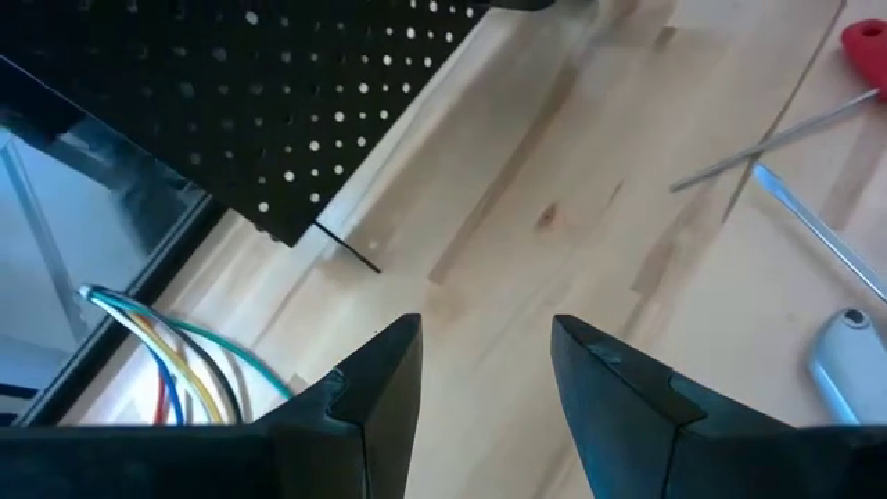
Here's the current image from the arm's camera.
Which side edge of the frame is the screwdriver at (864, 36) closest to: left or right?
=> right
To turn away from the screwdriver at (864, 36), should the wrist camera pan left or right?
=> left
